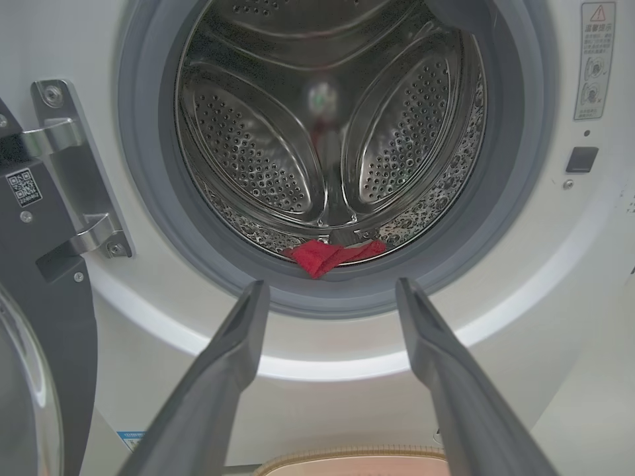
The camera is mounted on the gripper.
What's the depth of the surface at (617, 205) in this frame?
25 cm
The surface at (464, 298) is it farther from camera than the surface at (155, 243)? Answer yes or no.
yes
Need depth of the surface at (555, 23) from the camera.
19 cm
Is distance camera to the surface at (334, 383) smaller than 17 cm? Answer yes or no.
no
Depth reading at the surface at (76, 399)?
23 cm
The surface at (18, 391) is how far from the camera?
17 cm
Let me check the distance from the surface at (555, 23) to the surface at (334, 383).
36 cm
